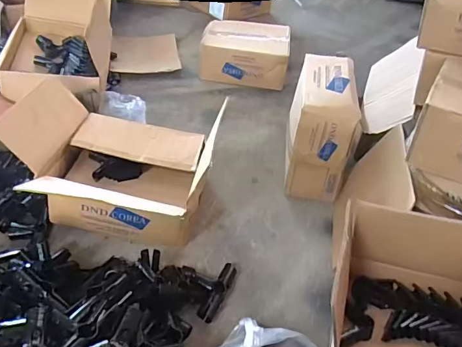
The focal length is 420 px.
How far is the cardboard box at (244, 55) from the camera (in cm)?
164.9
